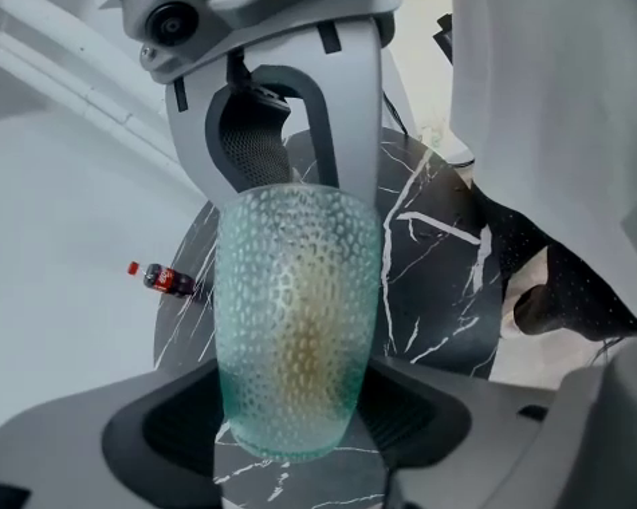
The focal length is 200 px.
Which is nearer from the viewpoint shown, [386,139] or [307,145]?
[386,139]

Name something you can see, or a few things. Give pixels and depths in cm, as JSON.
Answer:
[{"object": "translucent pale green dimpled cup", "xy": [297, 303], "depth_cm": 5.7}]

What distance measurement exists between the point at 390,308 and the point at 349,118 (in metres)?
0.197

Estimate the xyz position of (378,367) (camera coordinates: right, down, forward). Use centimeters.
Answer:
(2.3, 4.1, 6.8)

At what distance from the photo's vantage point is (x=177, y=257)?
0.569 m

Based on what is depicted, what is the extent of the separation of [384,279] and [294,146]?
1.291 feet

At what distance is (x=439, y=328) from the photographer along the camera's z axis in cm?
18.6

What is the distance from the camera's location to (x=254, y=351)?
0.056m

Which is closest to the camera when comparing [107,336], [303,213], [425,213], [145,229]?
[303,213]

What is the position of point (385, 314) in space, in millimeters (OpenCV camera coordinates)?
(75, 65, 218)

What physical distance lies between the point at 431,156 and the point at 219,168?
30.0 cm

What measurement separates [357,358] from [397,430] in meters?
0.029

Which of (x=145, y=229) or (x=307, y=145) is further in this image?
(x=145, y=229)

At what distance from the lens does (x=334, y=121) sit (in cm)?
6.7

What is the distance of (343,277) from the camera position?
0.200 ft

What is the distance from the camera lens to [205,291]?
40.7cm

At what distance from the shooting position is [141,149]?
0.481 meters

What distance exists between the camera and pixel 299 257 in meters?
0.058
